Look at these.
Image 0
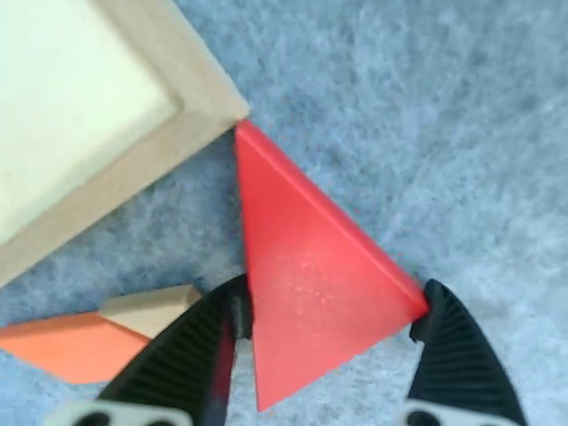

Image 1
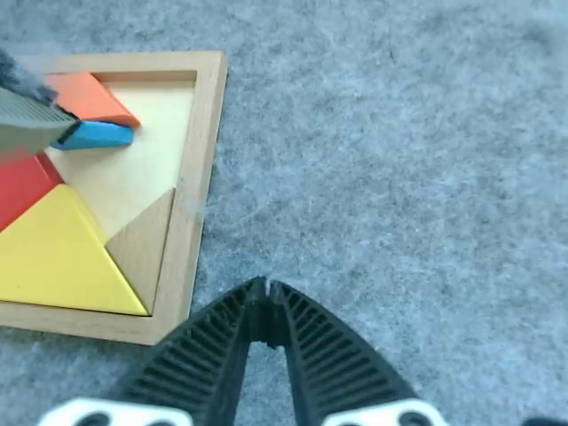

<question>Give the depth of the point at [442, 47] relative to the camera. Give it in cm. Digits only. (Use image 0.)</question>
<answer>8.7</answer>
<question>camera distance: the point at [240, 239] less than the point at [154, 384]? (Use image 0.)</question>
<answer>Nope.</answer>
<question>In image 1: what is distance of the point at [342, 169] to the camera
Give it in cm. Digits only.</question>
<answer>15.3</answer>
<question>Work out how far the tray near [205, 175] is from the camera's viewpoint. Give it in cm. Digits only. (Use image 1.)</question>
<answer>15.9</answer>
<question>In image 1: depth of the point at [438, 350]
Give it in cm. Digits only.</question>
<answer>13.2</answer>
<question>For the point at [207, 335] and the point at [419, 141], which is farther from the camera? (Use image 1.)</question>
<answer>point at [419, 141]</answer>
